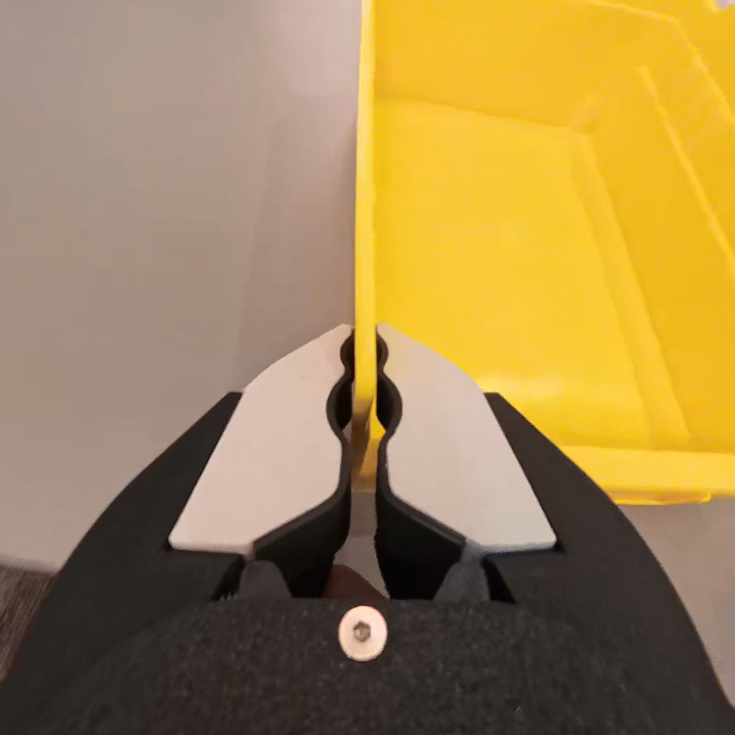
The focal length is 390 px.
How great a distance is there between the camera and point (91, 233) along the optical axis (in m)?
0.21

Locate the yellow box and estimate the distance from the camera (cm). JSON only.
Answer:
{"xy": [535, 245], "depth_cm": 25.6}

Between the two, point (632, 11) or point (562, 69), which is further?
point (562, 69)

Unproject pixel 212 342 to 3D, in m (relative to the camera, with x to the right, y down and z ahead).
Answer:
(-0.077, -0.013, 0.195)

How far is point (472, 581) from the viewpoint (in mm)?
58

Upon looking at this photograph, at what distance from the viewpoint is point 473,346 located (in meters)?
0.22

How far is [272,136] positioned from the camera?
255 millimetres

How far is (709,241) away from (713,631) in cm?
19.3

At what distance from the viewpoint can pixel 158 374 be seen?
18.4 centimetres

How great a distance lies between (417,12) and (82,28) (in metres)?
0.23

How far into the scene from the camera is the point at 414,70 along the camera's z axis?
0.891ft

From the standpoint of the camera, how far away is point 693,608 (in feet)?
0.60

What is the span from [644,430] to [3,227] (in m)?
0.35

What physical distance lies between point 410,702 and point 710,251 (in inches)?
10.45

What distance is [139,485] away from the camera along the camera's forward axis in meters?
0.07

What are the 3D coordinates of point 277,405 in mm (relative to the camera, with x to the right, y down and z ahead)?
(-21, 9, 92)

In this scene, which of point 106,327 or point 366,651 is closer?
point 366,651

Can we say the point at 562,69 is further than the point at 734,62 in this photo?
Yes
